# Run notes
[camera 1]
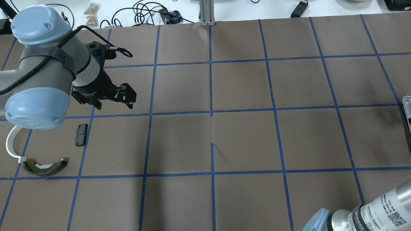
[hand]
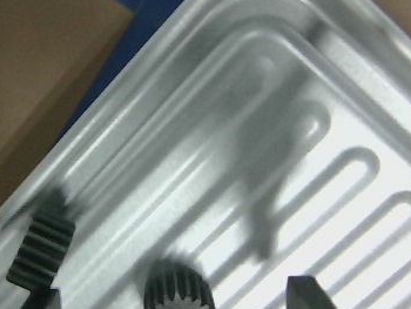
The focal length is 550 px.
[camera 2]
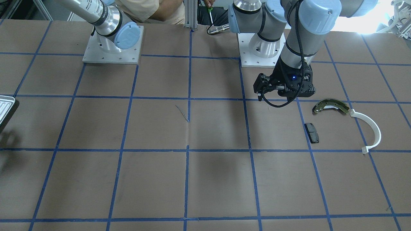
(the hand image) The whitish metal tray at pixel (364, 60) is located 0.088 metres from the end effector's fingertips.
